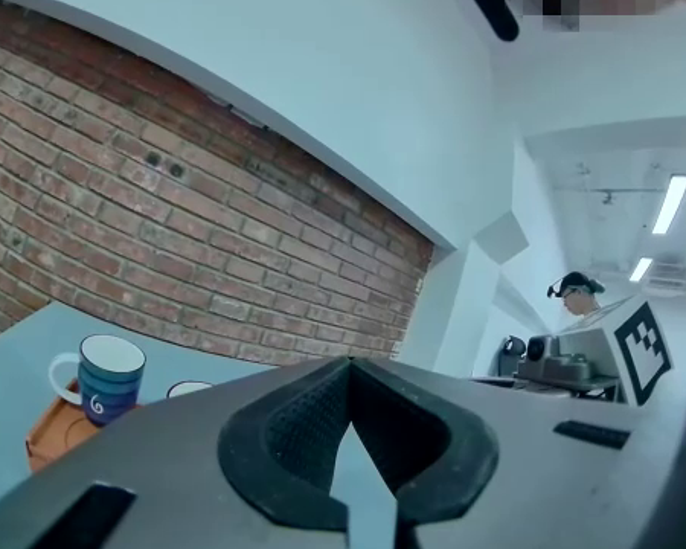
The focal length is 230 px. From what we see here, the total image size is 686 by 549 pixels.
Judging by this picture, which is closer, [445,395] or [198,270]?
[445,395]

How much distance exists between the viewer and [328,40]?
488 millimetres

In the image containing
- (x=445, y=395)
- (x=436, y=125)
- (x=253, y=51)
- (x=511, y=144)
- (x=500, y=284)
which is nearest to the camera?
(x=445, y=395)

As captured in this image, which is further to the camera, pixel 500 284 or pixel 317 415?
pixel 500 284

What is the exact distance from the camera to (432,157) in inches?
31.24

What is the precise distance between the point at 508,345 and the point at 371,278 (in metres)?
1.878

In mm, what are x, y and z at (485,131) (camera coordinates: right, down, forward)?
(825, -800, 1041)

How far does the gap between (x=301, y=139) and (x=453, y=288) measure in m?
0.832

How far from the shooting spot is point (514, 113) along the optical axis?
0.947 m

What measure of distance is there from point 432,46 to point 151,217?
52.20 inches

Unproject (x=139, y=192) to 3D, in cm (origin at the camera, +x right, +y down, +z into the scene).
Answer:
(-50.9, -18.9, 43.9)

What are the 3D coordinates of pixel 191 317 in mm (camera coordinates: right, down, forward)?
(-410, 126, 563)

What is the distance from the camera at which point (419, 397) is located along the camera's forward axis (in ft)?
0.228

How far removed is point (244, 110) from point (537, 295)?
276.4cm

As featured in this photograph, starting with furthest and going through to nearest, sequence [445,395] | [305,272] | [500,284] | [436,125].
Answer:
1. [500,284]
2. [436,125]
3. [305,272]
4. [445,395]

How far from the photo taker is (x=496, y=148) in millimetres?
940

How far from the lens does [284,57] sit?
439 millimetres

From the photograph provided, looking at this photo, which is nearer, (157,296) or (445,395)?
(445,395)

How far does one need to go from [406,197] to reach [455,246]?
1.238 ft

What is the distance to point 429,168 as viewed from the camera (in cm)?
79.1

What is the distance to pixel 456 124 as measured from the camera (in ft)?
2.843

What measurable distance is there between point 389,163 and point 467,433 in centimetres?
75.5

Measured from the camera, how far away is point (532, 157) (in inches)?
39.42
